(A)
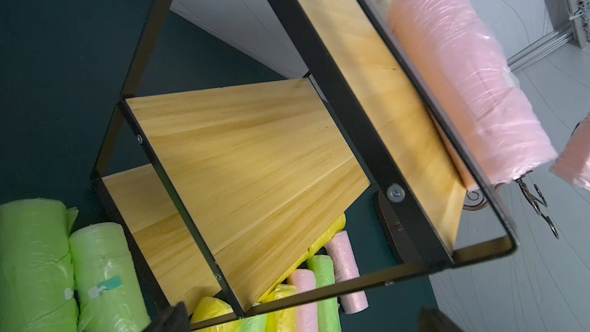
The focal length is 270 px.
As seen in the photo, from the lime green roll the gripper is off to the right.
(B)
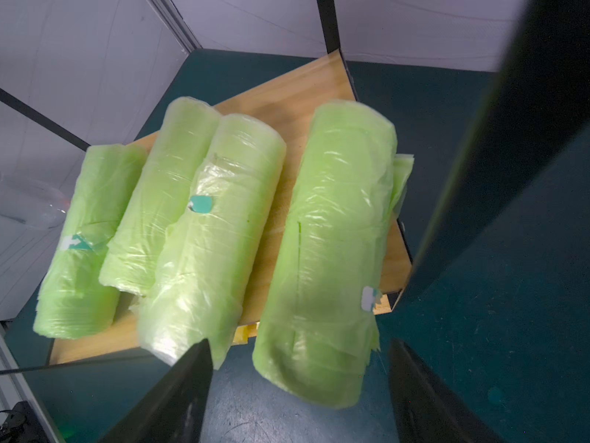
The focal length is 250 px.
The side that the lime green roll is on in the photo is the left.
